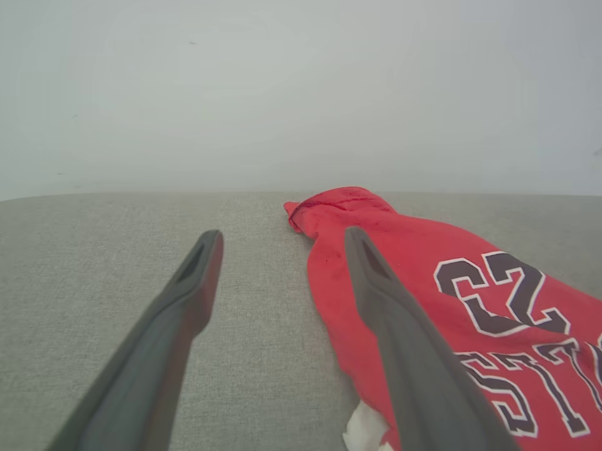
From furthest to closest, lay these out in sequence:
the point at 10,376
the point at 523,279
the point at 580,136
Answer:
the point at 580,136, the point at 523,279, the point at 10,376

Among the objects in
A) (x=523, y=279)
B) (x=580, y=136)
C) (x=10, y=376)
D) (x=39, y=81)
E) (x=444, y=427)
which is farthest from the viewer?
(x=580, y=136)

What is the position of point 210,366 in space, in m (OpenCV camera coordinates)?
(-0.064, 0.100, 0.217)

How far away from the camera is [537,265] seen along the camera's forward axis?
1.075ft

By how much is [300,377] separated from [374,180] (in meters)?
0.49

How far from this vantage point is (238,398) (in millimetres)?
202

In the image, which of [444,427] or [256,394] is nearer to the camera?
[444,427]

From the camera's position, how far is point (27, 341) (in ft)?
0.73

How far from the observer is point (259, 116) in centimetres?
53.1

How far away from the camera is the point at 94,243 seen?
0.31 m

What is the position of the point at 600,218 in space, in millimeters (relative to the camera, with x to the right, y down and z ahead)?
(442, -10, 438)

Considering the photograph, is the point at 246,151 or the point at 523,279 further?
the point at 246,151

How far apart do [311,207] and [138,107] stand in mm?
374

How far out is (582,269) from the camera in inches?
12.95

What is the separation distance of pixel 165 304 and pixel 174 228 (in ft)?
0.96

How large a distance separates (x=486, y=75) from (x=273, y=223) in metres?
0.48

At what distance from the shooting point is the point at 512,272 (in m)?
0.27

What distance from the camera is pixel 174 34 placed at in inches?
17.41

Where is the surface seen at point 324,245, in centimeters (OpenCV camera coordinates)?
(2.2, 1.9, 29.9)

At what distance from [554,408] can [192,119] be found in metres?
0.56

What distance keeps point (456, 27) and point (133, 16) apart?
0.50m

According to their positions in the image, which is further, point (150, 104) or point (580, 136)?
point (580, 136)

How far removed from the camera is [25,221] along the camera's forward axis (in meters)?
0.34
